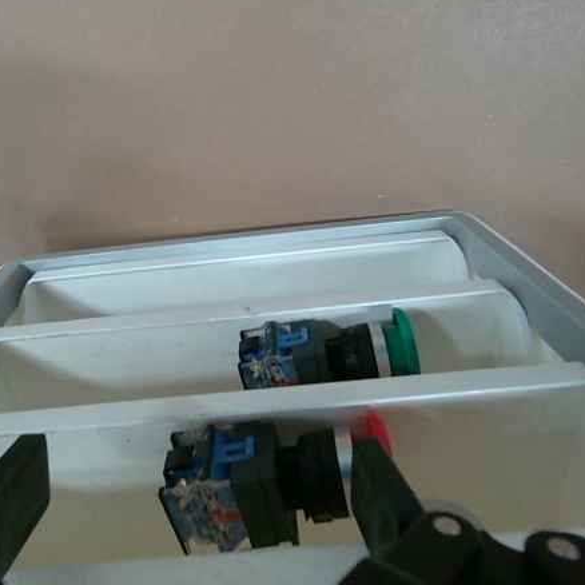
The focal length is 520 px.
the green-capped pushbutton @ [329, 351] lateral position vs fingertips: Right by 5.3 centimeters
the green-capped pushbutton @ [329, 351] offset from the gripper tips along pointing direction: 6.6 centimeters
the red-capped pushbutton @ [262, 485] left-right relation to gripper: Right
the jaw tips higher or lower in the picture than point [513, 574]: Higher
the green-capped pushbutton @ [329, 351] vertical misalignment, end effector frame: Up by 2.1 centimeters
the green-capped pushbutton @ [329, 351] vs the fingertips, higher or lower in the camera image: Higher
